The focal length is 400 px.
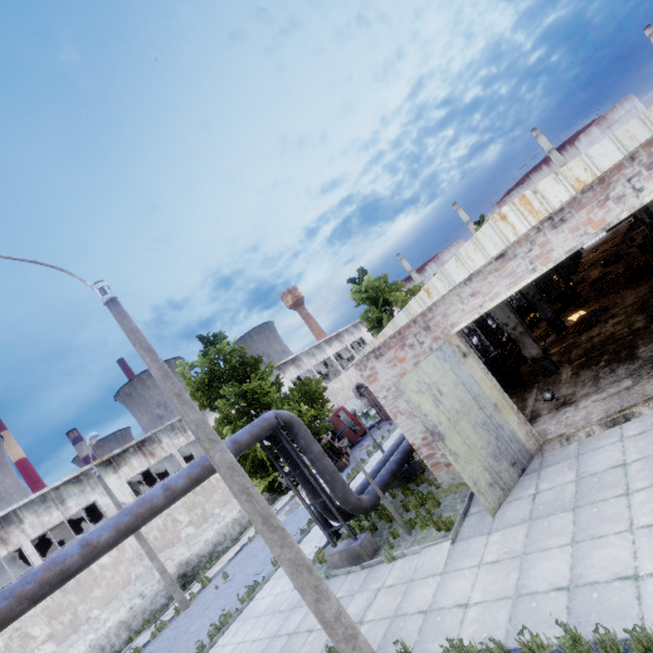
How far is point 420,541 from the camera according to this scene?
10.5 m

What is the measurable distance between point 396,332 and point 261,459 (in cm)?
648

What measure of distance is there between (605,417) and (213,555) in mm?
26552

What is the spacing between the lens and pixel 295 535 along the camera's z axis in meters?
19.3

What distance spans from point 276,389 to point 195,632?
1116 cm

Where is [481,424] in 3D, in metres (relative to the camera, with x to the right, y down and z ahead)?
(3.98, 2.55, 10.07)

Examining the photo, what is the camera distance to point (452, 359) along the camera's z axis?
10.6m

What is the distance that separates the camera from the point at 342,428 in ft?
104

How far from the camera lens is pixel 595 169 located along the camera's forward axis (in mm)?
8398

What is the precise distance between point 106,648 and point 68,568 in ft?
66.5

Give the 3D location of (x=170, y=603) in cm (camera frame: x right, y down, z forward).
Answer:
(-947, 1693, 2377)

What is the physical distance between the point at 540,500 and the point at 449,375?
11.4 feet

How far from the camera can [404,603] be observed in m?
8.52

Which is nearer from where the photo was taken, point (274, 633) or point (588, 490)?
point (588, 490)

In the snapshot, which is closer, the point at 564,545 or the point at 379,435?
the point at 564,545

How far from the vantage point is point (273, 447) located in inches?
532

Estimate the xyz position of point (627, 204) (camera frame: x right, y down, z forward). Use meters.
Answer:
(6.32, -2.52, 8.44)

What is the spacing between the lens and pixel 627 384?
10610 mm

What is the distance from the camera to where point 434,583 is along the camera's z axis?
8460 millimetres

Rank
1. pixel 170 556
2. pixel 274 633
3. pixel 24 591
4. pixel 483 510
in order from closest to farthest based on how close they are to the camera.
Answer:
pixel 24 591 < pixel 483 510 < pixel 274 633 < pixel 170 556

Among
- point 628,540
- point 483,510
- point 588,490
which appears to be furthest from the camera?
point 483,510

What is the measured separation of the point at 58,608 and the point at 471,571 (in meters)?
23.9

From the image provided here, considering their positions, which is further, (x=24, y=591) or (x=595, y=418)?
(x=595, y=418)
